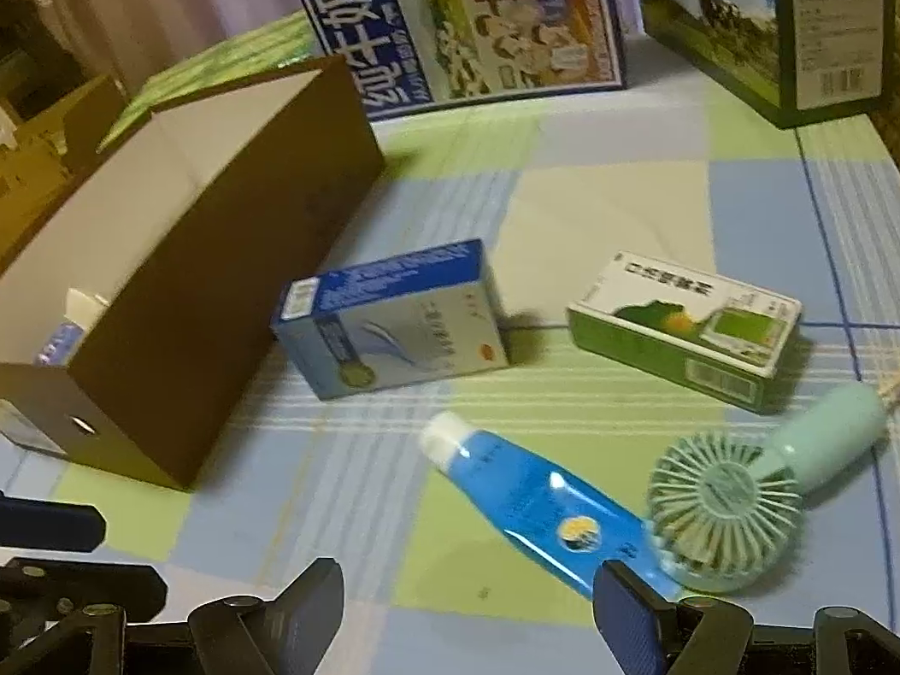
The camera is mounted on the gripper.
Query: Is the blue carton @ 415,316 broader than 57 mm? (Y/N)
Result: Y
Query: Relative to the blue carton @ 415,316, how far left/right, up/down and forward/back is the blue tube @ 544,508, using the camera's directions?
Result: right 62 mm / down 95 mm / back 47 mm
